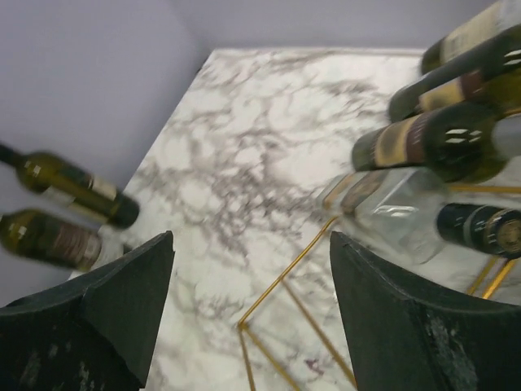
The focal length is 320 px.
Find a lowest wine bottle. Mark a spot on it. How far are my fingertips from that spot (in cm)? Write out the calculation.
Where the fingertips would meet: pixel (250, 239), depth ≈ 14.9 cm
Lowest wine bottle: pixel (399, 211), depth ≈ 25.0 cm
Ahead = object depth - fingertip depth = 25.0 - 14.9 = 10.1 cm
Right of the fingertips ≈ 11.3 cm
Down from the fingertips ≈ -0.9 cm
Distance = √(ahead² + right² + down²) = √(10.1² + 11.3² + (-0.9)²) = 15.2 cm
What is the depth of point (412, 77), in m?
0.51
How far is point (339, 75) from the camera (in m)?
0.57
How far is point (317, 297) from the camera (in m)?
0.42
